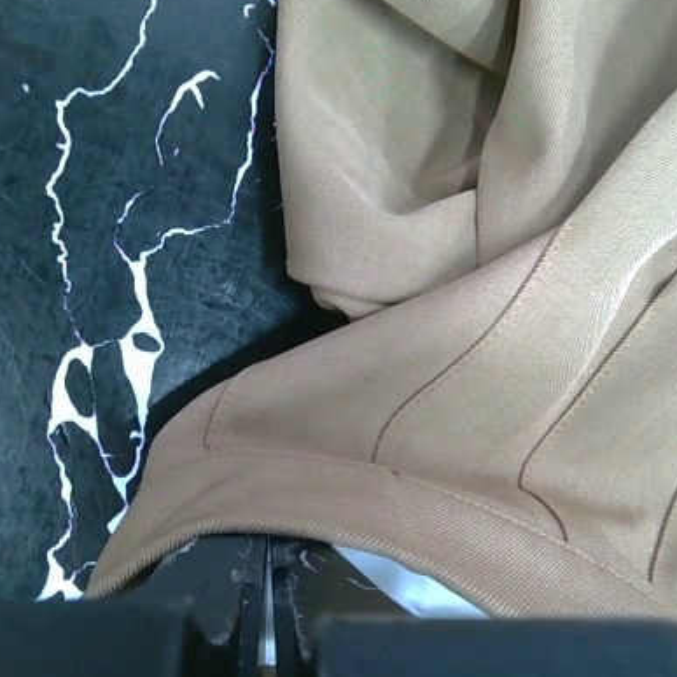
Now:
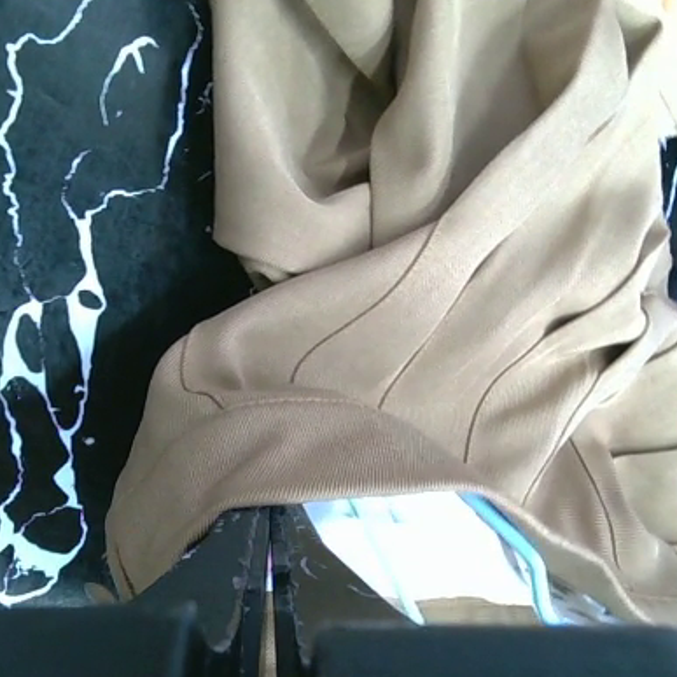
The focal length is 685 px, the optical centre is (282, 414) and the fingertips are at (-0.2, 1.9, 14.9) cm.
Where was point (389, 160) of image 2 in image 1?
[499, 156]
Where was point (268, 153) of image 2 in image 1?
[334, 168]
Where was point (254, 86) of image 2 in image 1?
[320, 98]
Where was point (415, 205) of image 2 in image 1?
[531, 206]
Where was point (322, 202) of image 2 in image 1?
[408, 216]
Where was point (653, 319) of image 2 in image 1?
out of view
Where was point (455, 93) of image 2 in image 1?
[588, 60]
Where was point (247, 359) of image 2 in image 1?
[305, 409]
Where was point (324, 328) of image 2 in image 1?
[414, 364]
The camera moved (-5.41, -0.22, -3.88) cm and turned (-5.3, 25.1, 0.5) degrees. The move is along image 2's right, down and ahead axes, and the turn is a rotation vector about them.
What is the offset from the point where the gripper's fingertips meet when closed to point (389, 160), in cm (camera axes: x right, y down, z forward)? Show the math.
Same point in image 1: (499, 156)
Lens distortion: small
With the camera's turn undone = (499, 156) rotated by (5.3, -25.1, -0.5) degrees = (191, 91)
Disparity in x = 191 - 389 = -198 px
Pixels from centre = 191 - 282 = -91 px
Depth = (focal length * move right - pixels from centre * move ahead) / disparity = (685 * (-5.41) - (-91) * (-3.88)) / (-198) = (-3705.85 - 353.08) / (-198) = -4058.93 / (-198) = 20.5 cm
Right of the camera = (x - centre x) * depth / focal length = (389 - 282) * 20.5 / 685 = 3.2 cm
Down from the camera = (y - centre y) * depth / focal length = (160 - 414) * 20.5 / 685 = -7.6 cm
From the fingertips = (right, down, depth) - fingertips = (3.2, -7.6, 20.5) - (-0.2, 1.9, 14.9) = (3.4, -9.5, 5.6) cm
Is that point where the fingertips would close? no
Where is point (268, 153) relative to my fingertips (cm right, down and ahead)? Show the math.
Same point in image 1: (334, 168)
Lens distortion: small
With the camera's turn undone = (334, 168) rotated by (5.3, -25.1, -0.5) degrees = (15, 74)
Disparity in x = 15 - 268 = -253 px
Pixels from centre = 15 - 282 = -267 px
Depth = (focal length * move right - pixels from centre * move ahead) / disparity = (685 * (-5.41) - (-267) * (-3.88)) / (-253) = (-3705.85 - 1035.96) / (-253) = -4741.81 / (-253) = 18.7 cm
Right of the camera = (x - centre x) * depth / focal length = (268 - 282) * 18.7 / 685 = -0.4 cm
Down from the camera = (y - centre y) * depth / focal length = (153 - 414) * 18.7 / 685 = -7.1 cm
From the fingertips = (right, down, depth) - fingertips = (-0.4, -7.1, 18.7) - (-0.2, 1.9, 14.9) = (-0.2, -9.0, 3.8) cm
Is that point where the fingertips would close? no
